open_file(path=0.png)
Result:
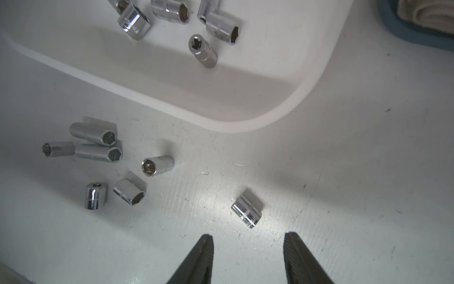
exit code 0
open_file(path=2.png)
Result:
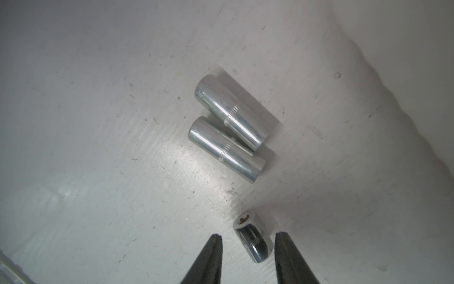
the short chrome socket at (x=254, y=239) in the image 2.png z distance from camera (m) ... 0.104
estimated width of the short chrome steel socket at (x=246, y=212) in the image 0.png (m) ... 0.017
